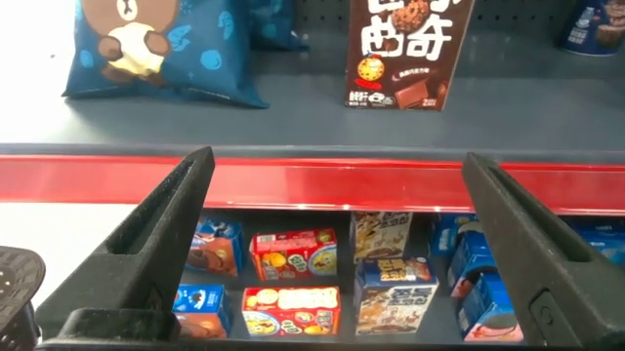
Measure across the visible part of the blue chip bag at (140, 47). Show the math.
Actual size ≈ 14.1 cm
Edge pixels: (75, 44), (248, 53)
Size in pixels = √((248 − 75)² + (53 − 44)²) = 173 px
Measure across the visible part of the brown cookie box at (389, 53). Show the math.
Actual size ≈ 8.7 cm
Edge pixels: (349, 52), (457, 55)
Size in pixels = √((457 − 349)² + (55 − 52)²) = 108 px
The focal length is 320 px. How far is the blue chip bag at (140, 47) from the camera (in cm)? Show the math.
Depth = focal length × actual size ÷ size in pixels = 320 × 14.1 ÷ 173 = 26.1 cm
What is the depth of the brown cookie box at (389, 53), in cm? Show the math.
Depth = focal length × actual size ÷ size in pixels = 320 × 8.7 ÷ 108 = 25.8 cm
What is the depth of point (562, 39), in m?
0.404
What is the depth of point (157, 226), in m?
0.085
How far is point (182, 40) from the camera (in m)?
0.250
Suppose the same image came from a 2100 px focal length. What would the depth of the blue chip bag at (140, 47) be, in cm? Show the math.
Depth = focal length × actual size ÷ size in pixels = 2100 × 14.1 ÷ 173 = 171.2 cm
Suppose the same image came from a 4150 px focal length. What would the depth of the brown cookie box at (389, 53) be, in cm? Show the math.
Depth = focal length × actual size ÷ size in pixels = 4150 × 8.7 ÷ 108 = 334.3 cm
